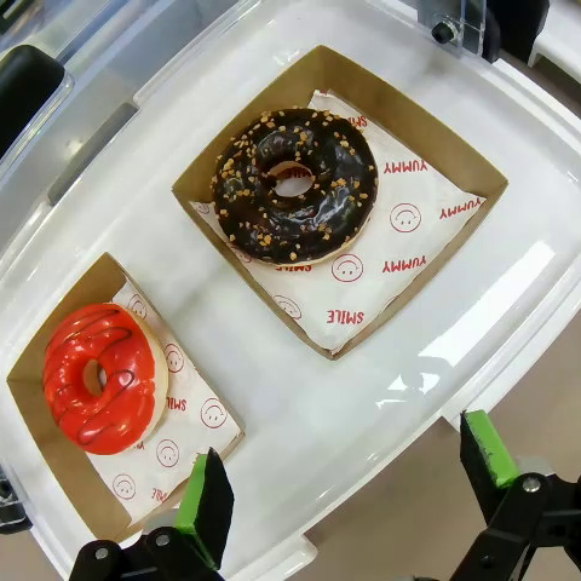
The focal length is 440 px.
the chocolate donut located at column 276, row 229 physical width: 9 cm.
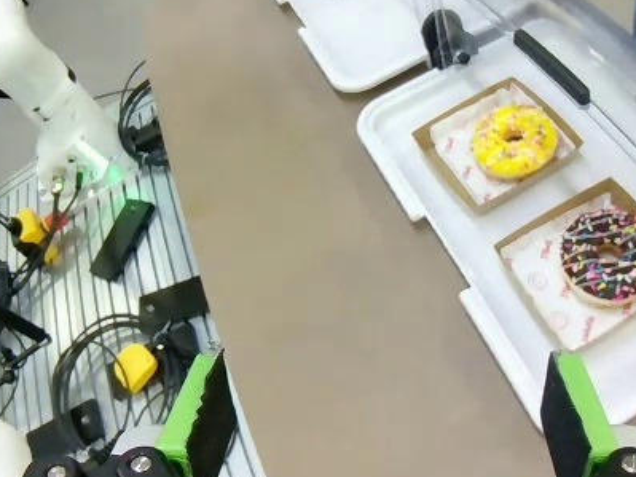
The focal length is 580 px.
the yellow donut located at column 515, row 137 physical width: 9 cm.
